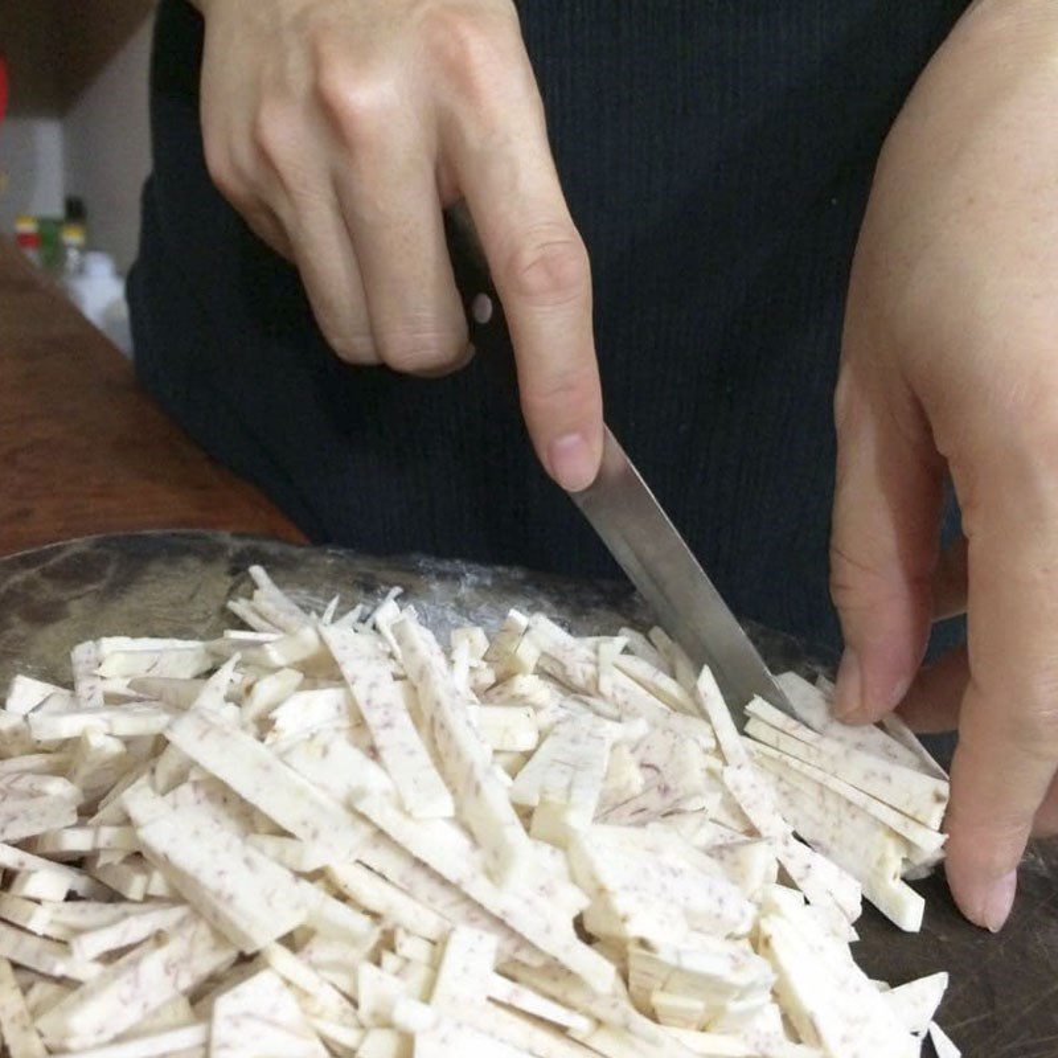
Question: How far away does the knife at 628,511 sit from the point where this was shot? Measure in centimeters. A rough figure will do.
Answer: Roughly 40 centimeters.

